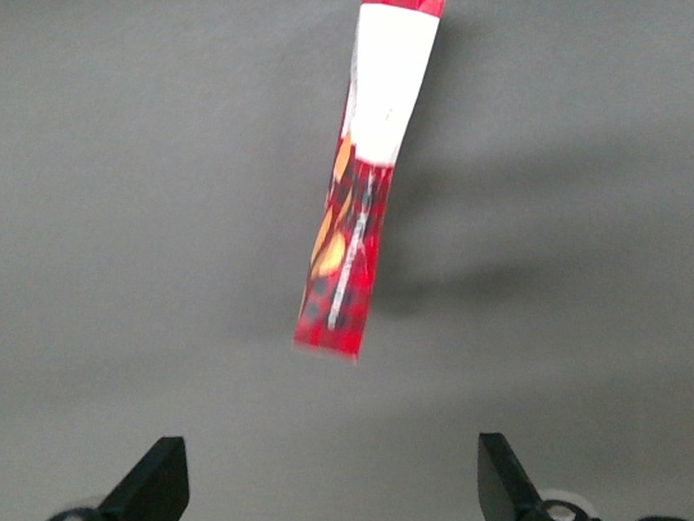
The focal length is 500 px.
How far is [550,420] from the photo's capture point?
0.420m

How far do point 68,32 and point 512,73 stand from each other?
1.008 ft

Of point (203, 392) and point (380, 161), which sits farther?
point (203, 392)

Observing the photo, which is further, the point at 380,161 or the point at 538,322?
the point at 538,322

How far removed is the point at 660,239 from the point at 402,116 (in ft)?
0.794

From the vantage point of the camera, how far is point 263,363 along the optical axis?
42.2cm

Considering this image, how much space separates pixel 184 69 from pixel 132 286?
0.174m

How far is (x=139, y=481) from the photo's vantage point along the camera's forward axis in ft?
0.396

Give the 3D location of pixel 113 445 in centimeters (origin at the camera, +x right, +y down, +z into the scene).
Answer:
(-21.6, 17.2, 45.9)

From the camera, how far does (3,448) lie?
0.469 meters

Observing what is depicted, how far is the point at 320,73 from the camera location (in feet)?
1.150

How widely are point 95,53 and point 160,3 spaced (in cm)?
5.9

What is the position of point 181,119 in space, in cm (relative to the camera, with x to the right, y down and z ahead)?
(-11.9, -10.1, 36.7)

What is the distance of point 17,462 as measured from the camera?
473 mm

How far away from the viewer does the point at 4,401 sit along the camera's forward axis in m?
0.452

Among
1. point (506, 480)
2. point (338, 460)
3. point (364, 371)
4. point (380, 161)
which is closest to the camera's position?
point (506, 480)

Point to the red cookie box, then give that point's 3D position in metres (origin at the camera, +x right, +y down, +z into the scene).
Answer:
(368, 158), at (0.012, -0.053, 0.263)

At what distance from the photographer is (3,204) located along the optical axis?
0.396 meters
